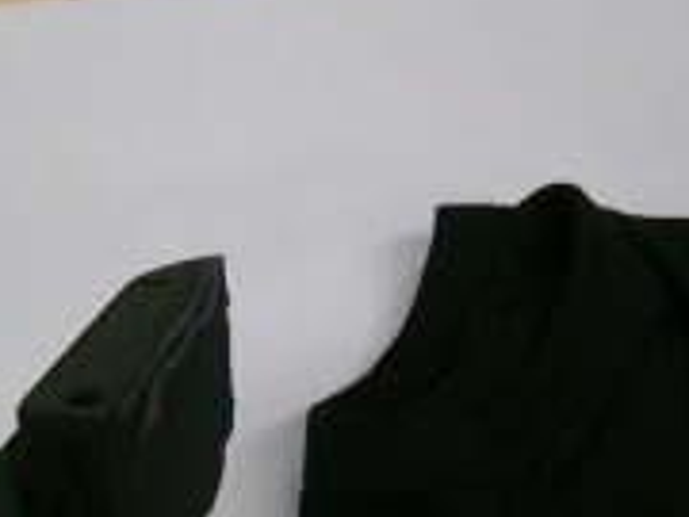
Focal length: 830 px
Prompt: What is the distance between the camera and the spot at pixel (235, 185)? Reply in plain English.
Response: The camera is 26.1 cm from the spot at pixel (235, 185).

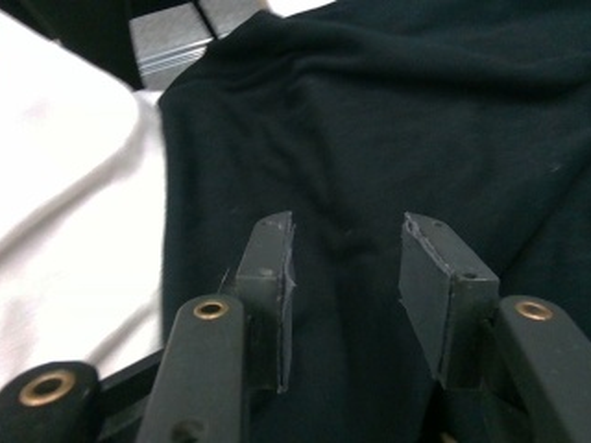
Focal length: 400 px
Prompt: What is the distance between the camera and the spot at pixel (534, 32)? Reply in plain English.
Response: The camera is 23.5 cm from the spot at pixel (534, 32).

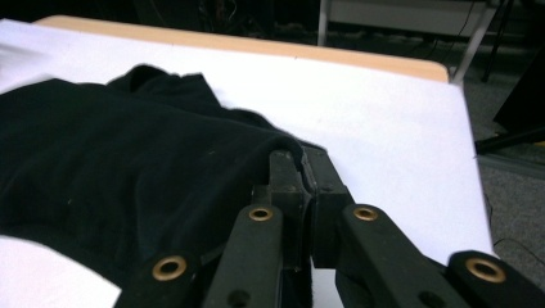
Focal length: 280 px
Prompt: What is the distance between the camera and the spot at pixel (490, 46)? Reply in plain English.
Response: The camera is 169.3 cm from the spot at pixel (490, 46).

